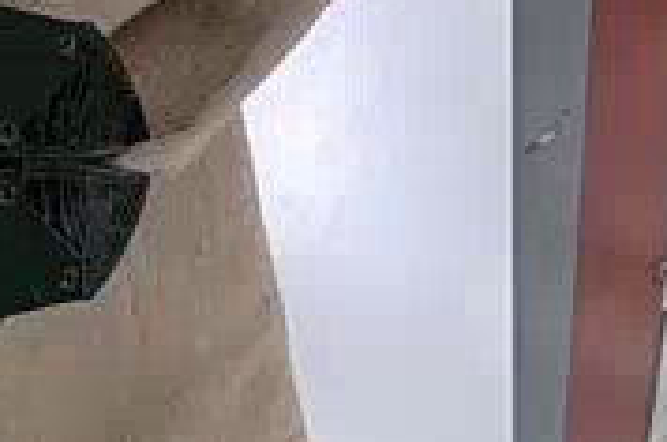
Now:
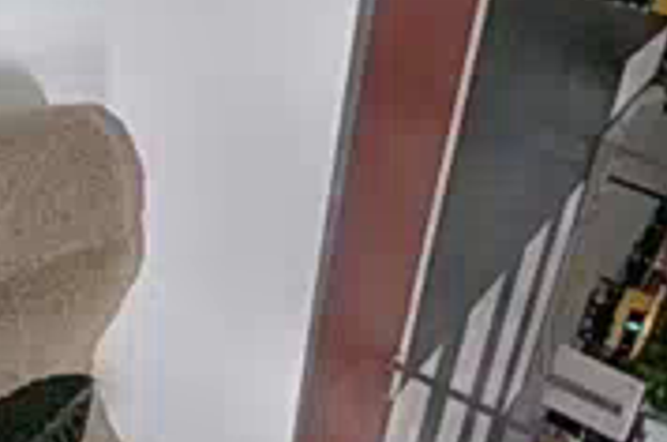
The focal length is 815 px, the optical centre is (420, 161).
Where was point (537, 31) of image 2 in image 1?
out of view
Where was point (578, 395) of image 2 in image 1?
out of view
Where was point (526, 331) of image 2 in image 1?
out of view
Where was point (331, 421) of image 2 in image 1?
[601, 331]
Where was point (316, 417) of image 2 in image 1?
[585, 326]
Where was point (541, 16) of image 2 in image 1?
out of view
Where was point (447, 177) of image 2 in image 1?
out of view
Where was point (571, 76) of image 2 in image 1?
out of view
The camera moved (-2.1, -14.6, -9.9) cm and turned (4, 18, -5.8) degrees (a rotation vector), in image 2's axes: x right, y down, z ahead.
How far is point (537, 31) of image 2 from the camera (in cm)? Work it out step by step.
Same point in image 1: out of view, so can't triangulate
Depth by eye ≈ 407.2 cm
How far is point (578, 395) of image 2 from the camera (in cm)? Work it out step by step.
Same point in image 1: out of view, so can't triangulate
Depth by eye ≈ 786.2 cm
